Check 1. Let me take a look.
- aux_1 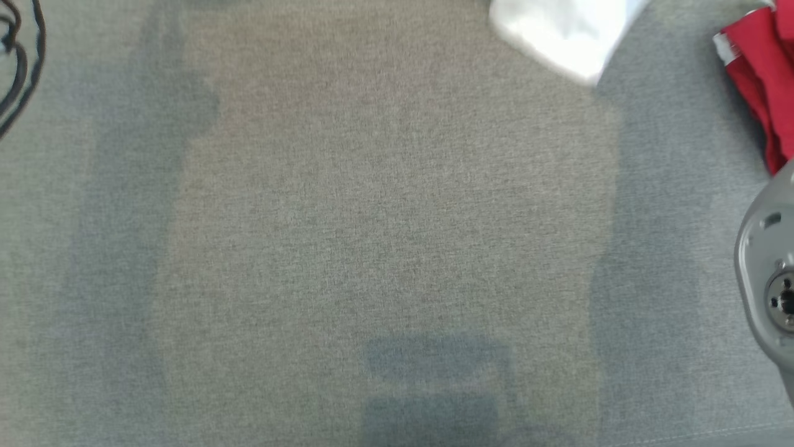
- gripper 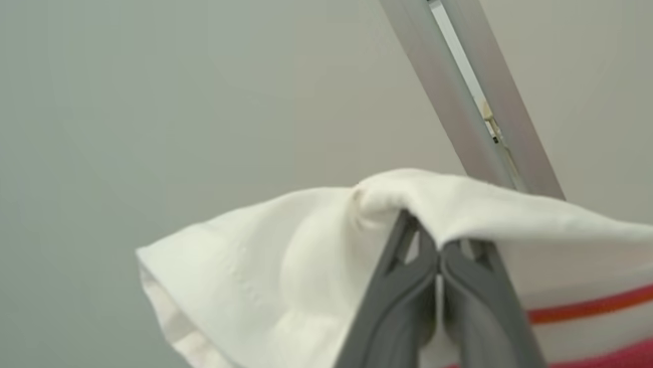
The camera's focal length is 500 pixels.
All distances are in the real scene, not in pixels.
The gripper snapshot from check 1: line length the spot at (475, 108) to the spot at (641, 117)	14 cm
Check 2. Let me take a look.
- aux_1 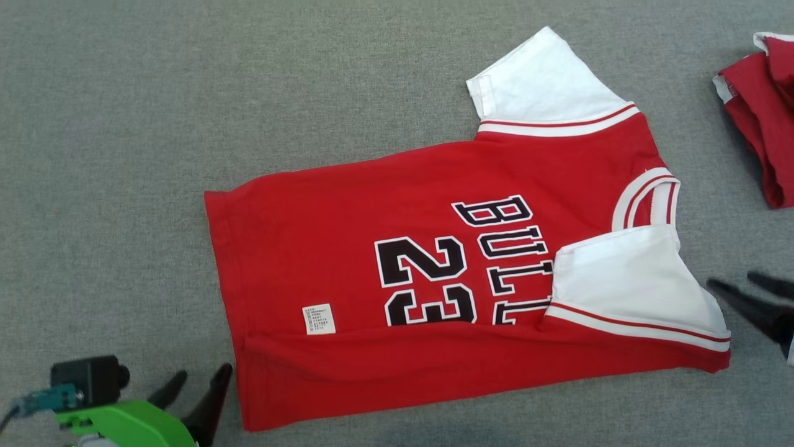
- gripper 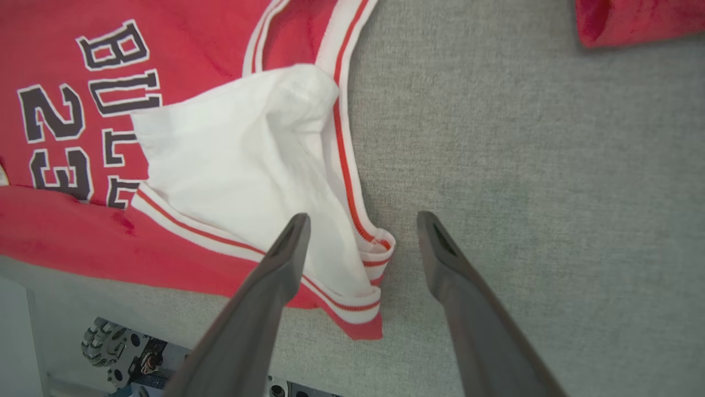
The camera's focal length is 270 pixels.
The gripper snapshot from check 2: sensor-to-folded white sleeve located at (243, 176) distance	14 cm
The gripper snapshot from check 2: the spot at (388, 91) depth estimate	13 cm
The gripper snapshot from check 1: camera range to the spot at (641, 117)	36 cm
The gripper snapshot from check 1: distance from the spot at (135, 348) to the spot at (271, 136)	40 cm
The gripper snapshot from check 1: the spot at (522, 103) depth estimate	39 cm
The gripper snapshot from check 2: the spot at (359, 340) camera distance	16 cm
